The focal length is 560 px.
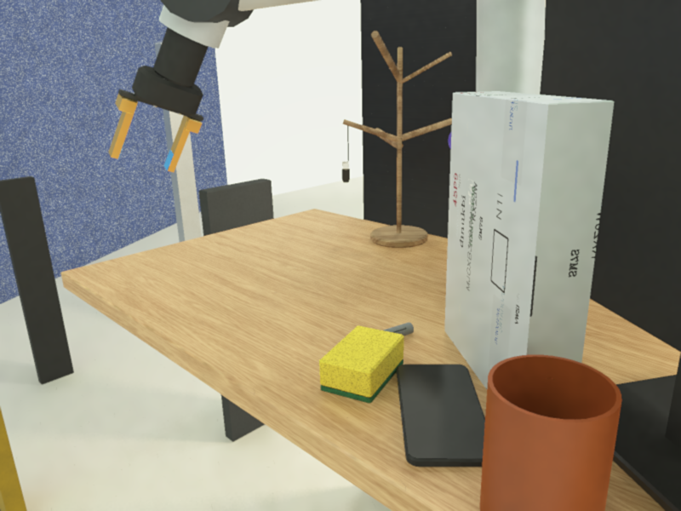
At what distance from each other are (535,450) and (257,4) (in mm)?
599

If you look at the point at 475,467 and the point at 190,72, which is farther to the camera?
the point at 190,72

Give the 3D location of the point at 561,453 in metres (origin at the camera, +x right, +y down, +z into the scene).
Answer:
(0.135, 0.121, 0.341)

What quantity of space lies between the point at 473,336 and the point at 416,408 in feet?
0.367

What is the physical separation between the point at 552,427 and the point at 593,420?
0.024 metres

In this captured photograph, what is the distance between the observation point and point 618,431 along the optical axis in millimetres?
479

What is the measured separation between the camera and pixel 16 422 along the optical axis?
2110 mm

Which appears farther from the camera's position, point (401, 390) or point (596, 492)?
point (401, 390)

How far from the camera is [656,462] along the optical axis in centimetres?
44.0

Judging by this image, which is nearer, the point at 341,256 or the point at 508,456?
the point at 508,456

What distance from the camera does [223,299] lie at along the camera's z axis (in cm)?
80.7

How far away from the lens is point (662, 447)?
0.457 m

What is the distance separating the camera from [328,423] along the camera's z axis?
51.7 centimetres

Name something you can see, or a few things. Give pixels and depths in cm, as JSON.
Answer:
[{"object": "box", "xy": [523, 223], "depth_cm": 45.6}, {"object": "mug", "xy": [546, 446], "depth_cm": 34.2}, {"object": "sponge", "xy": [362, 364], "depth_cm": 54.8}, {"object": "phone", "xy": [440, 416], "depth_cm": 51.0}]

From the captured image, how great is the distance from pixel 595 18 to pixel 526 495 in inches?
17.53

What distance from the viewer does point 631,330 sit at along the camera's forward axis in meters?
0.678

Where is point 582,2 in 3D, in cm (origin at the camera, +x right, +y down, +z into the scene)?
(24.2, -25.3, 55.8)

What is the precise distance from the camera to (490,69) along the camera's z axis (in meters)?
0.682
